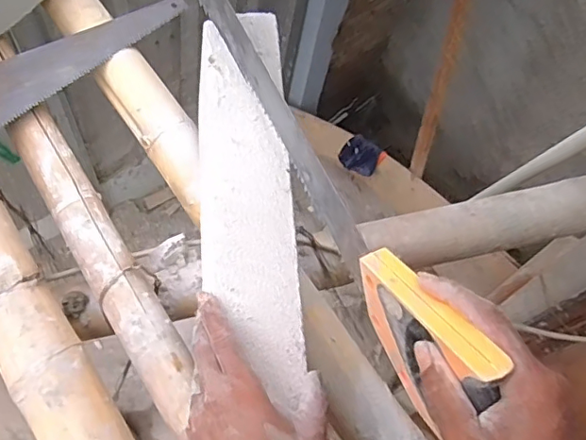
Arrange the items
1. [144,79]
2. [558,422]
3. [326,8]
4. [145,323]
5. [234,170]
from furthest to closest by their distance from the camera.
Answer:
[326,8], [144,79], [145,323], [234,170], [558,422]

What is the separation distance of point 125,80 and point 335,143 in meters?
1.963

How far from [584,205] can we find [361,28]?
209.1 cm

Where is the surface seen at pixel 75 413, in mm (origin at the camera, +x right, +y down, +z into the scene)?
(-231, 203, 559)

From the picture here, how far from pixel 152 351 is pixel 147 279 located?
0.098m

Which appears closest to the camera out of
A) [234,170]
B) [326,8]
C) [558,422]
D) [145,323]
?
[558,422]

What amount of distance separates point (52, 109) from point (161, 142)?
116.8cm

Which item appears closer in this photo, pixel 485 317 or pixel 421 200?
pixel 485 317

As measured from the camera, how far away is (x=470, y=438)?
0.996ft

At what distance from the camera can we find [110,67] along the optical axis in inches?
28.90

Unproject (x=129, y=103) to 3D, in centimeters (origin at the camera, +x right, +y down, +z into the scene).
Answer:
(-22.8, -16.3, 73.1)

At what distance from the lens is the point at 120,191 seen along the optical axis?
233.7cm

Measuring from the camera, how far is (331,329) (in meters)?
0.646

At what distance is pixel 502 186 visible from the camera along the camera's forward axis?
0.996 m

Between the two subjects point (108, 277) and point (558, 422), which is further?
point (108, 277)

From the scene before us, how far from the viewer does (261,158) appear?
0.489 m

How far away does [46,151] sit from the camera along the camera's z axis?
672 millimetres

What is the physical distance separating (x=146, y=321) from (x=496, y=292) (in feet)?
6.503

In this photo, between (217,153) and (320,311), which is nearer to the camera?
(217,153)

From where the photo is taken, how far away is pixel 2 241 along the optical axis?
611mm

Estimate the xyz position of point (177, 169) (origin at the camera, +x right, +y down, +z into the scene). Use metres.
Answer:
(-0.153, -0.067, 0.702)

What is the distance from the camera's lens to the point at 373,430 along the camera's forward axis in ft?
1.995

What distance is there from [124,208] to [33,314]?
1.857m
